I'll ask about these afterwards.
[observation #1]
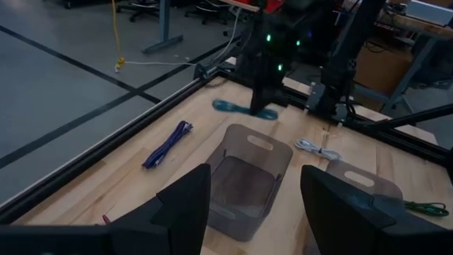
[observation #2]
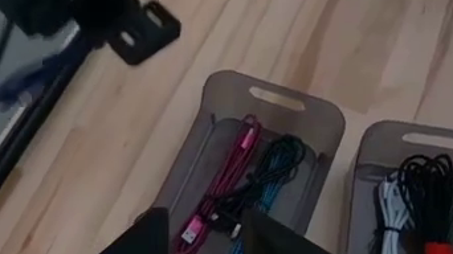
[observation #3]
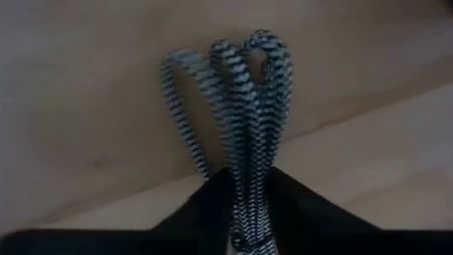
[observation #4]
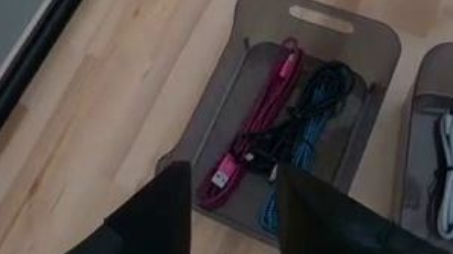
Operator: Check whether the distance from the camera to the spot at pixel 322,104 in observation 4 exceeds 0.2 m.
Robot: Yes.
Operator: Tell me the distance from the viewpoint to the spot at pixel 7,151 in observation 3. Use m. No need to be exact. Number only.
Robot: 0.1
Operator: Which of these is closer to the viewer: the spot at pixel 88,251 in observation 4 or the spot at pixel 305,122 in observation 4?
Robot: spot at pixel 88,251 in observation 4
